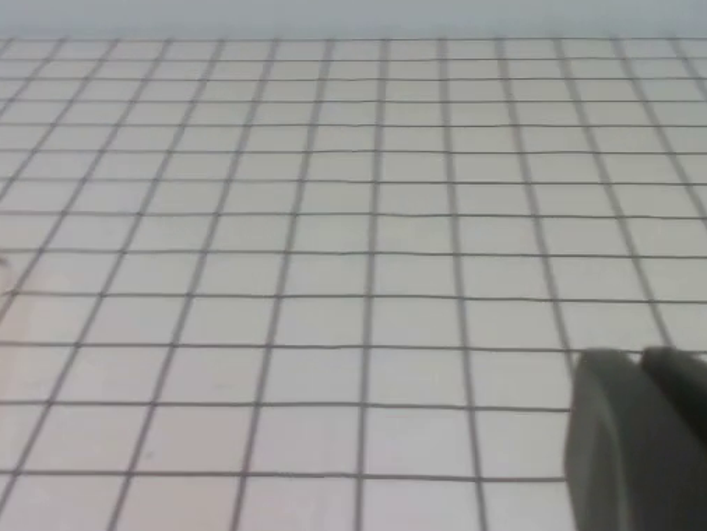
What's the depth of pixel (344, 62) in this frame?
27.5 in
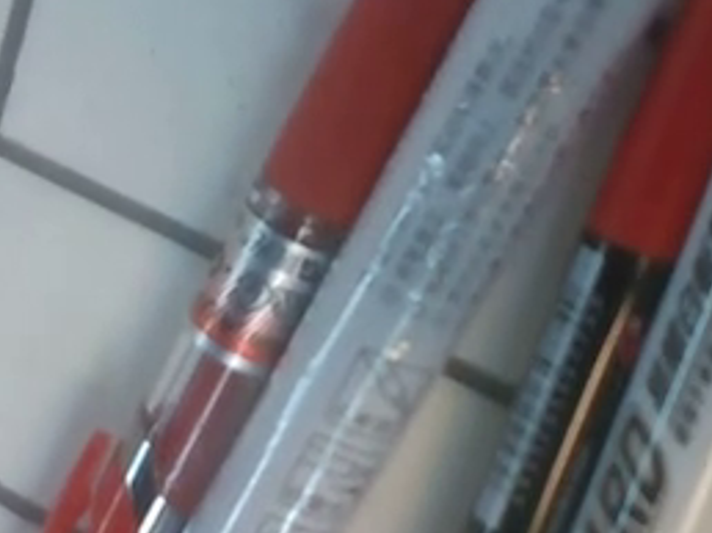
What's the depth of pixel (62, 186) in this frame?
7.5 in
